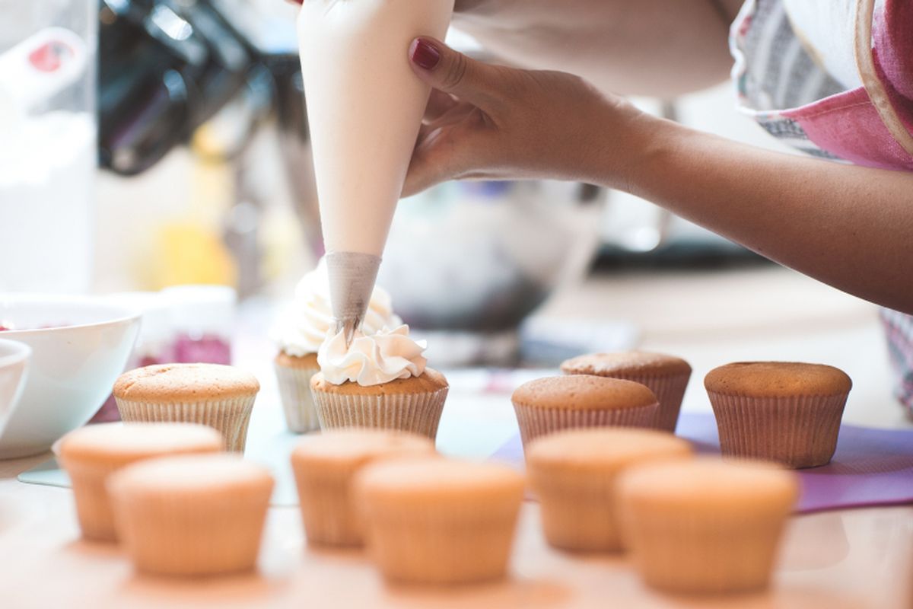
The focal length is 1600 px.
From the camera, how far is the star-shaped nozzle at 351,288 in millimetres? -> 744
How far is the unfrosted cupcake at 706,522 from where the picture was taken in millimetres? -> 582
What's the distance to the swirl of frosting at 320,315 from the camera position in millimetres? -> 868
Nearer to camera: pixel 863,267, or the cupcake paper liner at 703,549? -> cupcake paper liner at 703,549
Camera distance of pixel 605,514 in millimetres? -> 636
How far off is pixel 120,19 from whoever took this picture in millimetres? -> 1107
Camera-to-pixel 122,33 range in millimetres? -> 1115
